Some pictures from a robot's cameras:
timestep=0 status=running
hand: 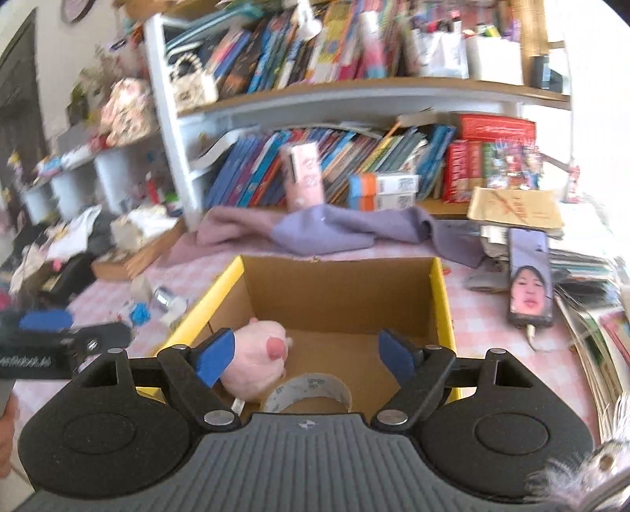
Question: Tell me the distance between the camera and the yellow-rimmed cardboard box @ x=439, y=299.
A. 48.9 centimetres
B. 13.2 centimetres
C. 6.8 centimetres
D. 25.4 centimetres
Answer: D

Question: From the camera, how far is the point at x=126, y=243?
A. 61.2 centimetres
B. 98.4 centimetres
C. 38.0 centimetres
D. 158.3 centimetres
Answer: A

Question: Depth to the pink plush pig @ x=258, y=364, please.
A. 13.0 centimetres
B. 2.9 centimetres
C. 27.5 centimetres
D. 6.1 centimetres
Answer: C

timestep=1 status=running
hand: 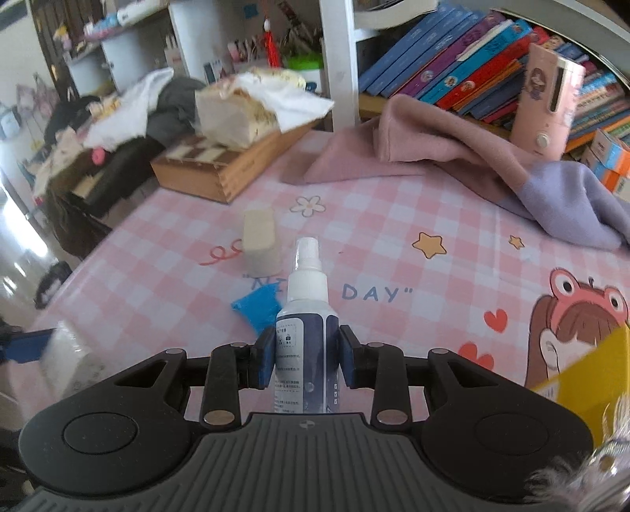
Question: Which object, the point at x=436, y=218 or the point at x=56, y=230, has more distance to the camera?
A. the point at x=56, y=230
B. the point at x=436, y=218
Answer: A

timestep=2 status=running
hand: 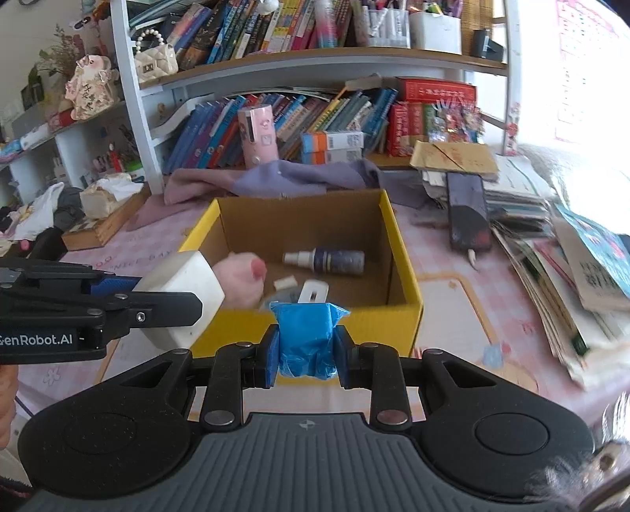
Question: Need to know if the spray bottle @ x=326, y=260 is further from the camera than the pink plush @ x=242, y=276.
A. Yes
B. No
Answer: A

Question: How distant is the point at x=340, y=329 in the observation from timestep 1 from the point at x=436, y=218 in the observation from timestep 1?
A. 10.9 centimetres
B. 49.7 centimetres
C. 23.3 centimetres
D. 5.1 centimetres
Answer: C

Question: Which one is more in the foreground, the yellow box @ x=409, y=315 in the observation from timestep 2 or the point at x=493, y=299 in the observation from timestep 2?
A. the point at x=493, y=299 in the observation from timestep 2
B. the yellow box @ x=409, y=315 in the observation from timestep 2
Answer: B

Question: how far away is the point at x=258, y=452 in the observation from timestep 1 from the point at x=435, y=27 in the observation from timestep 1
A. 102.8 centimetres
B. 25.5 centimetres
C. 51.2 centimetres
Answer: C

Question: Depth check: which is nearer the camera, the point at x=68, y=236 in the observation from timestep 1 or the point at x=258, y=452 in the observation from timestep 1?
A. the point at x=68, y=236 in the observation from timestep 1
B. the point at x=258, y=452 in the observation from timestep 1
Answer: B

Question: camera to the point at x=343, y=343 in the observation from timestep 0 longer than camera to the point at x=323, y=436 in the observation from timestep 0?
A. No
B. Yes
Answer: B

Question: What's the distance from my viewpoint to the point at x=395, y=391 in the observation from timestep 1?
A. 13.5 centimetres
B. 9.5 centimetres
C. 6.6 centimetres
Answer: C

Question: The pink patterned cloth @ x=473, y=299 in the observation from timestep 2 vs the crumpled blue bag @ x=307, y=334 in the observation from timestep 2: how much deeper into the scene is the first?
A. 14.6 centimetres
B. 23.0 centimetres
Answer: B

